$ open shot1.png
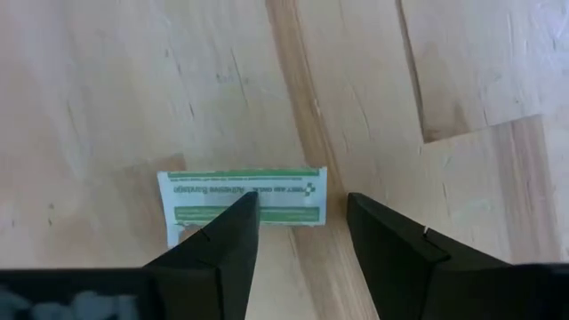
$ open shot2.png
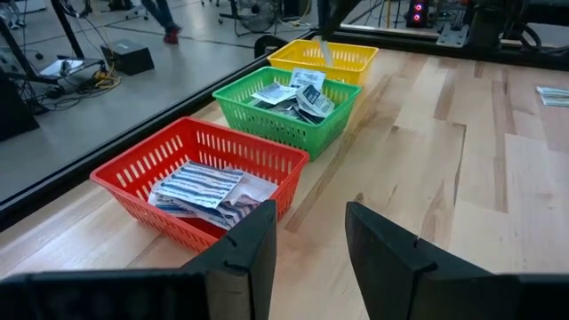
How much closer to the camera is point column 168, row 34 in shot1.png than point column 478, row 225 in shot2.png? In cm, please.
17.1 cm

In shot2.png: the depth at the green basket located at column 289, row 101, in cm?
35.0 cm

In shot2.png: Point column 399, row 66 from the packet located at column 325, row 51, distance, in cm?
19.2 cm

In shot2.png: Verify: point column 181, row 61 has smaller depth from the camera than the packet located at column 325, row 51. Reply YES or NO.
NO

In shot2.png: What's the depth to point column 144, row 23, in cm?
423.4 cm

